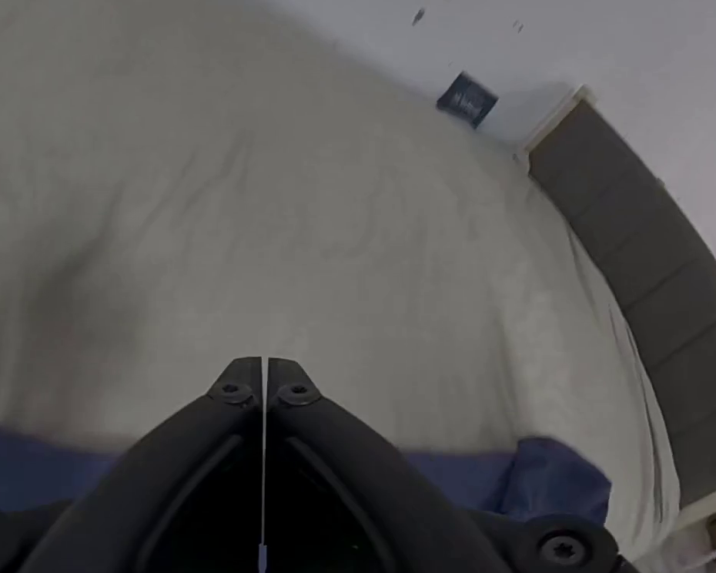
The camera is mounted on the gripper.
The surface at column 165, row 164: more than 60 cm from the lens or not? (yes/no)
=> no
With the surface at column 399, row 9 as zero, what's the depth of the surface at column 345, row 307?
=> approx. -51.9 cm
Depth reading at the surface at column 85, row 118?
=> approx. 35.3 cm
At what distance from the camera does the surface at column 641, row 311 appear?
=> approx. 92.2 cm
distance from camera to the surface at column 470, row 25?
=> approx. 104.9 cm
